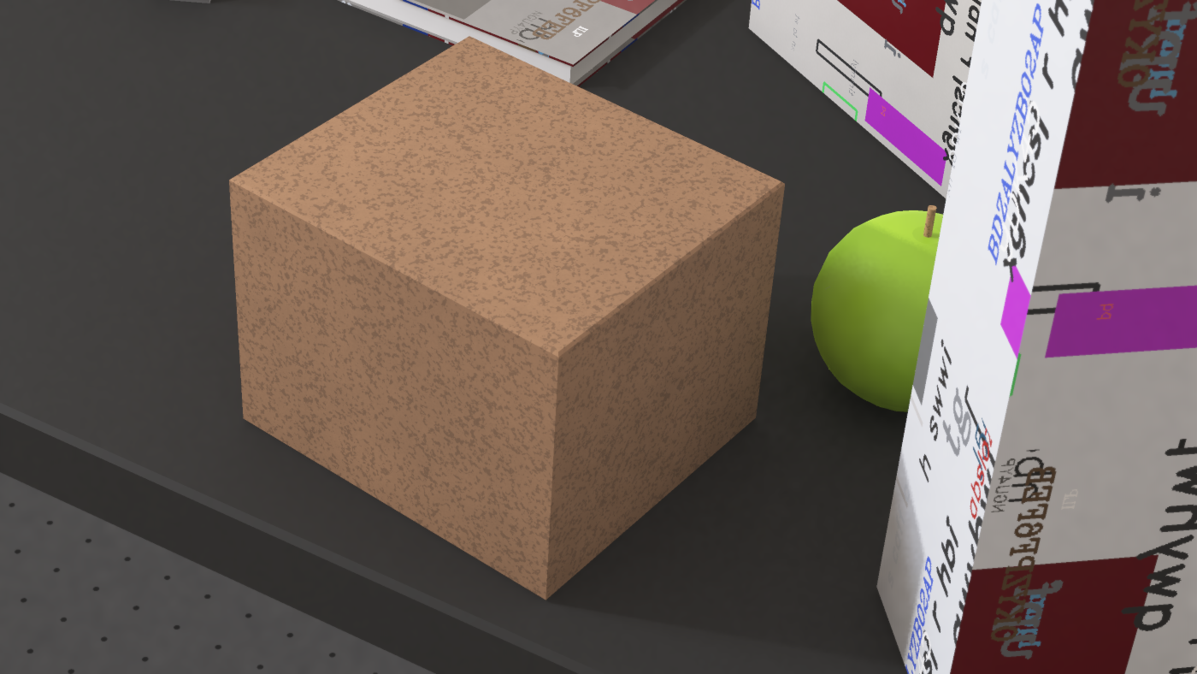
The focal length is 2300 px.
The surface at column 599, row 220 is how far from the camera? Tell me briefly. That's 63.3 centimeters.
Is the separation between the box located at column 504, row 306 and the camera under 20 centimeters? No
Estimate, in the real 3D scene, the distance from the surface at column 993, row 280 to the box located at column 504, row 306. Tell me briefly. I get 13.3 centimeters.
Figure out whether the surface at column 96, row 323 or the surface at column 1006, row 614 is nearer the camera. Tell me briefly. The surface at column 1006, row 614, it seems.
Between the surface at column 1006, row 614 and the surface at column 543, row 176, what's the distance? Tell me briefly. Looks like 17.9 centimeters.
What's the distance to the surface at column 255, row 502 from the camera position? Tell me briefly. I'd say 66.8 centimeters.
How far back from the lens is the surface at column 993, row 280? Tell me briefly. 53.7 centimeters.
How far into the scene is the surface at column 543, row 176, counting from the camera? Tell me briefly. About 64.8 centimeters from the camera.
